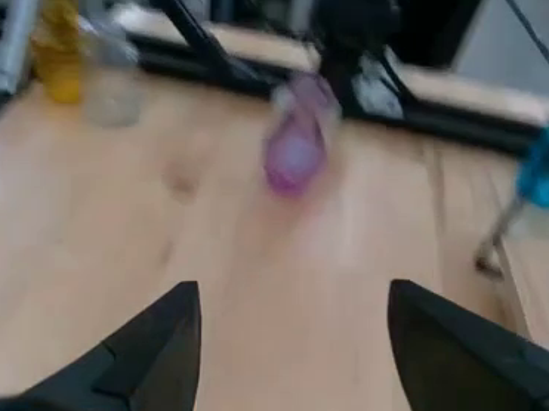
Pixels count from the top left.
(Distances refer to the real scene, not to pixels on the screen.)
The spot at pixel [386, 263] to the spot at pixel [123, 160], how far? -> About 27.3 cm.
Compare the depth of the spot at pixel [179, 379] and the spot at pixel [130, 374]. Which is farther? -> The spot at pixel [179, 379] is the more distant one.
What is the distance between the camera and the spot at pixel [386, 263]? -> It's about 43.7 cm away.
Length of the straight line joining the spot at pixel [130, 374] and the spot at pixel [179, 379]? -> My estimate is 2.2 cm.
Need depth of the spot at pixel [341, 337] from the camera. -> Roughly 36.7 cm from the viewpoint.
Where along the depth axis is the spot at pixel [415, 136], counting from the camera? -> I'd estimate 61.4 cm.
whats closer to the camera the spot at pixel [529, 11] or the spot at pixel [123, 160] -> Looks like the spot at pixel [123, 160].
